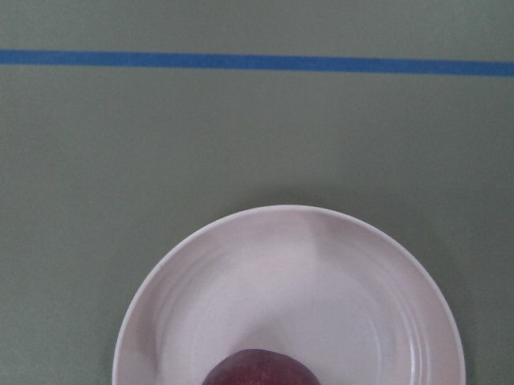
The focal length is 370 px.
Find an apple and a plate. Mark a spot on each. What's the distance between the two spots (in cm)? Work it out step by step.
Apple: at (250, 366), depth: about 20.6 cm
Plate: at (303, 282), depth: about 22.5 cm
Difference in the image plane: about 5.3 cm
Depth difference = 22.5 - 20.6 = 1.9 cm
Total distance = sqrt(difference in the image plane^2 + depth difference^2) = sqrt(5.3^2 + 1.9^2) = 5.6 cm
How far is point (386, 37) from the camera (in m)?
0.231
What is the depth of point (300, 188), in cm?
23.0
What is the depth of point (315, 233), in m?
0.222
